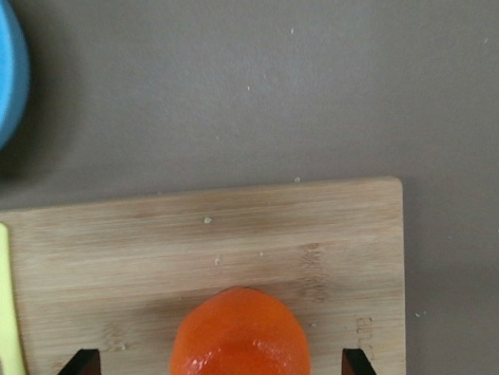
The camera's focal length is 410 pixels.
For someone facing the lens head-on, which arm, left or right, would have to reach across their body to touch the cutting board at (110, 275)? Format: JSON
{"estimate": "left"}
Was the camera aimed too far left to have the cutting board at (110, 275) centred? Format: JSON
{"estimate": "no"}
